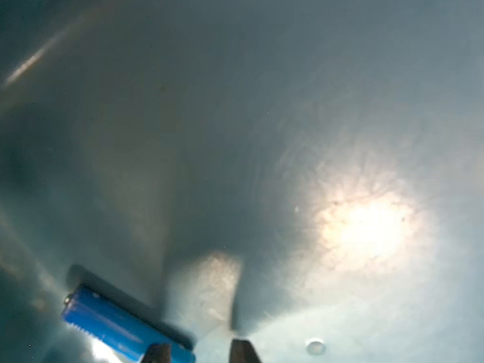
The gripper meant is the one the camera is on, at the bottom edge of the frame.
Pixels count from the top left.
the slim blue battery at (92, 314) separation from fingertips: 36 mm
